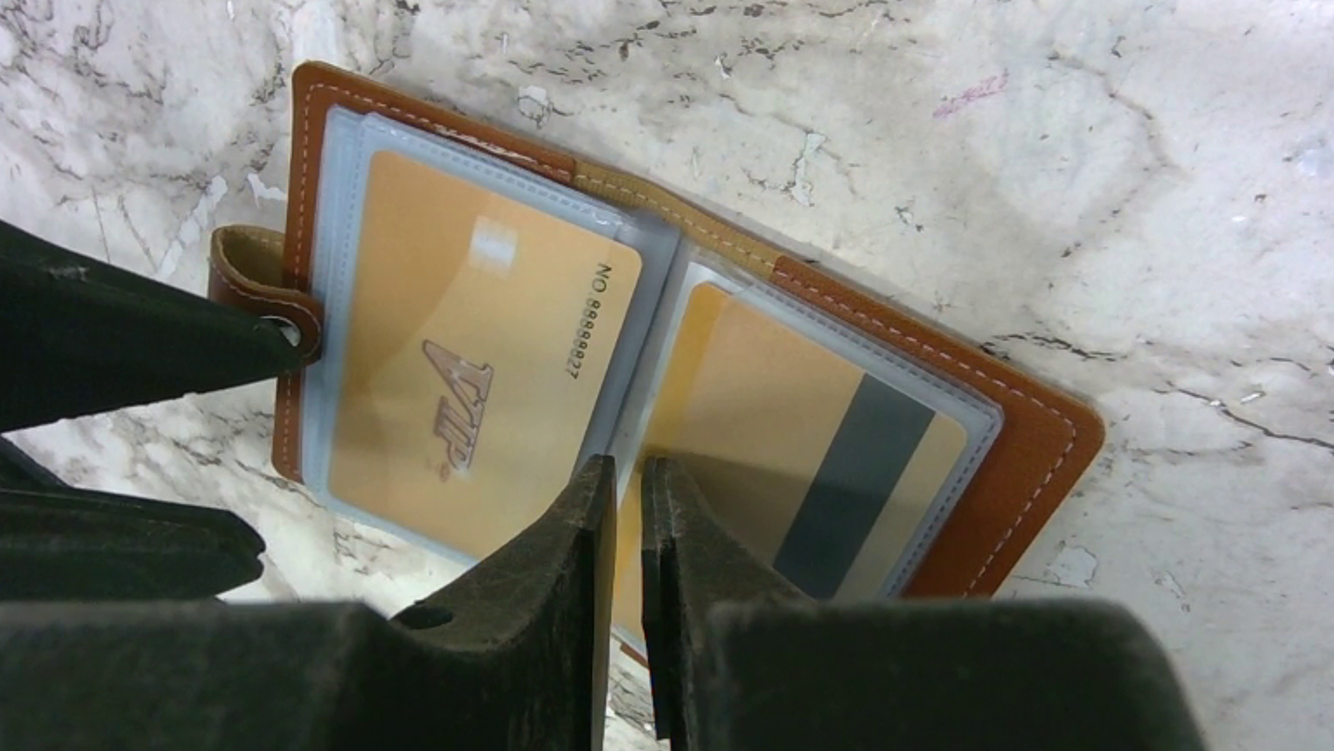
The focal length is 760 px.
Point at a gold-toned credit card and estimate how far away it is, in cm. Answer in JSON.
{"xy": [490, 299], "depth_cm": 14.5}
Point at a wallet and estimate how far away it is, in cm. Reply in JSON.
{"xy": [535, 320], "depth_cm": 14.5}
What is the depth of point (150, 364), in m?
0.142
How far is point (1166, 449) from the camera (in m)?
0.112
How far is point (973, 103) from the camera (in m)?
0.111
